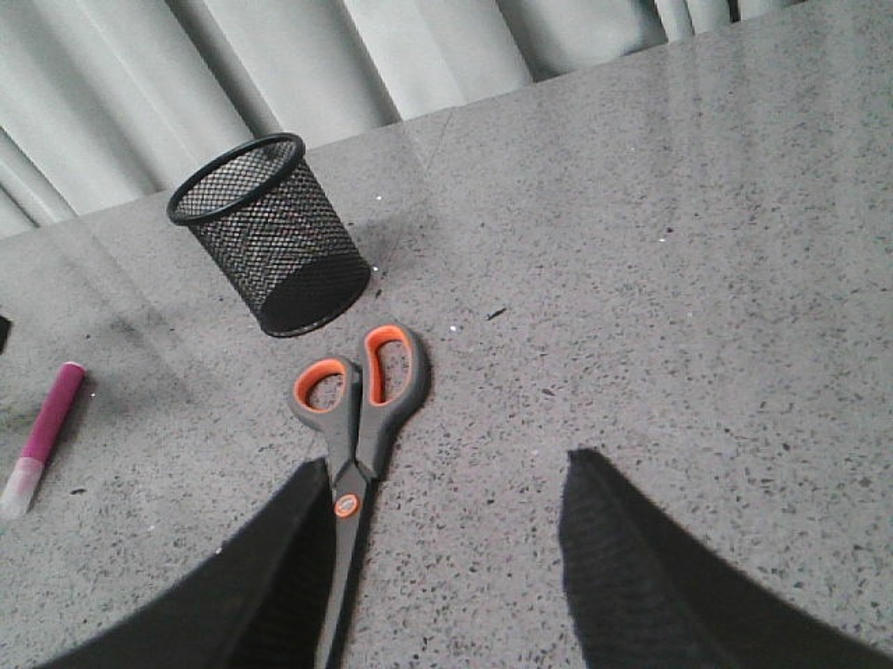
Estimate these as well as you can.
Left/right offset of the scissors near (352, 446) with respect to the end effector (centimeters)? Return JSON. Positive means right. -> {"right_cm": -4.5}
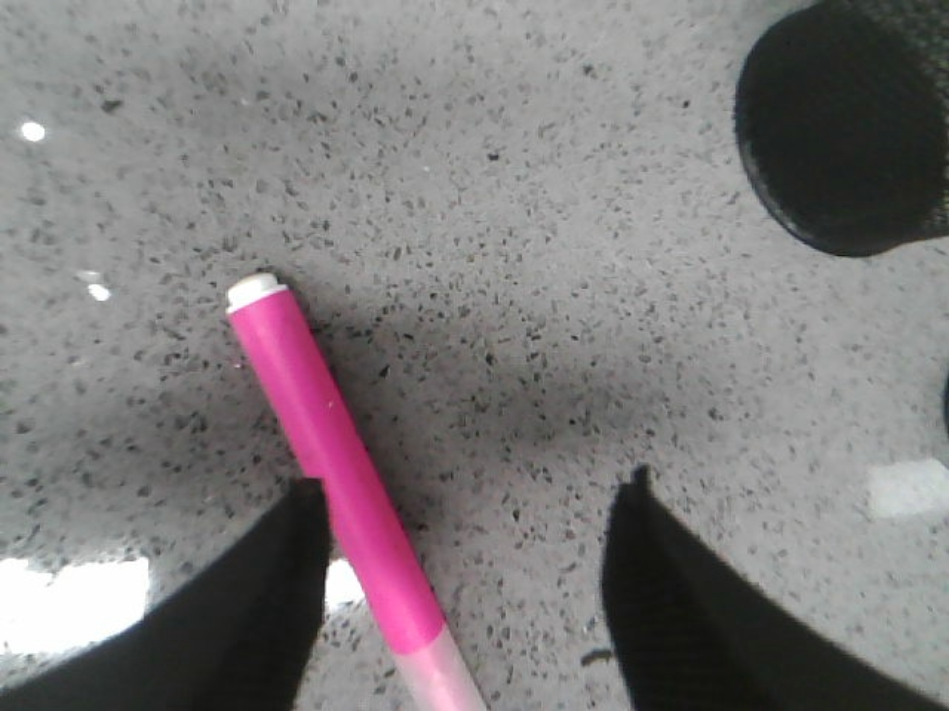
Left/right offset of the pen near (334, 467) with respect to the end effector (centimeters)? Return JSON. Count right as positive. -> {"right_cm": -3.3}
